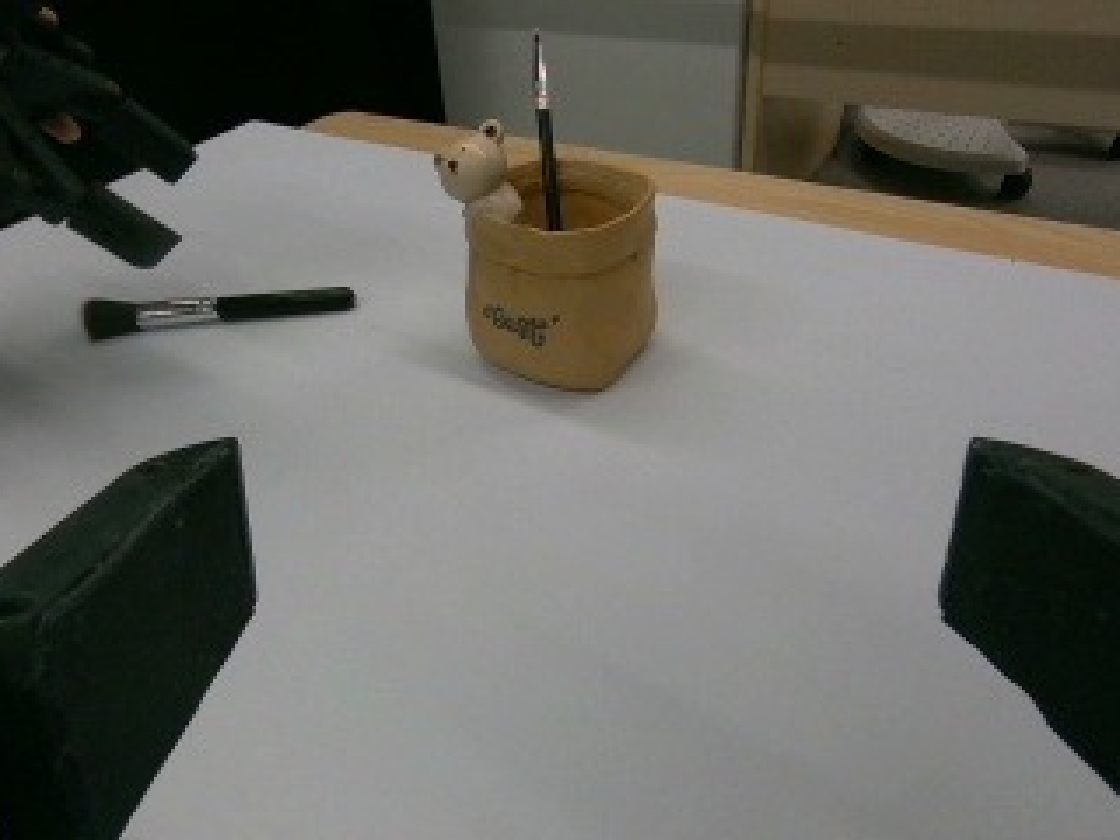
**Quick check: width of the small tan pot?**
7.5 cm

**How much distance lies between the thin black brush at column 544, row 117 and the tiny bear at column 474, row 173, point to point?**
6.1 cm

**If I'm looking through this camera, how far away is the tiny bear?**
29.0 cm

